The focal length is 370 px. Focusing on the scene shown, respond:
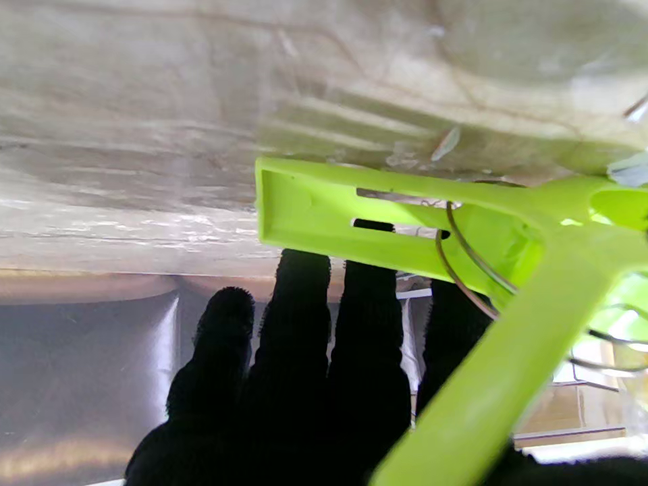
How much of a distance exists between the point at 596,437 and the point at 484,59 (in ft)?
1.645

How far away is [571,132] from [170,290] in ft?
1.614

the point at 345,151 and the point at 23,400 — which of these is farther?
the point at 23,400

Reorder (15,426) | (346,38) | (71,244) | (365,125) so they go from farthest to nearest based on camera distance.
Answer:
1. (15,426)
2. (71,244)
3. (365,125)
4. (346,38)

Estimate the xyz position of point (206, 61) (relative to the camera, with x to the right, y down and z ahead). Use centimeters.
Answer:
(-2.1, -3.2, 6.6)

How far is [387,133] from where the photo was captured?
0.093 meters

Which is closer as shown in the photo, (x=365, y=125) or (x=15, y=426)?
(x=365, y=125)

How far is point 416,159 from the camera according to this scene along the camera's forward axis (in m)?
0.112

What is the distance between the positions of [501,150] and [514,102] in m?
0.028

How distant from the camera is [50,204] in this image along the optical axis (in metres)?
0.159

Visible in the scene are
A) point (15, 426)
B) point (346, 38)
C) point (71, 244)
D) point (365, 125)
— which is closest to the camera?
point (346, 38)

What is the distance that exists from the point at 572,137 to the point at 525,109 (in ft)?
0.083

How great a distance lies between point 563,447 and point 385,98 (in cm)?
47.0

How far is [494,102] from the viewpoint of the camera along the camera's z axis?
0.260 ft

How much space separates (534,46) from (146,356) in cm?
49.5

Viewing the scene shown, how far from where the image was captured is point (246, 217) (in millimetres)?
186

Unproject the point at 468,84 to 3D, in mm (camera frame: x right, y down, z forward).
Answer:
(29, -32, 72)

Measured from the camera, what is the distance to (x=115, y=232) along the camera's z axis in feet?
0.733

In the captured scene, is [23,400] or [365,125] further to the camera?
[23,400]

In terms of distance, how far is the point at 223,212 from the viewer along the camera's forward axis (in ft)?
0.581

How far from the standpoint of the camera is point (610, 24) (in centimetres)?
5.6

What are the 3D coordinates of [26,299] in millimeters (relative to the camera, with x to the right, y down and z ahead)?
(-331, 63, 418)

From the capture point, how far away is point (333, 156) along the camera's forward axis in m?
0.109
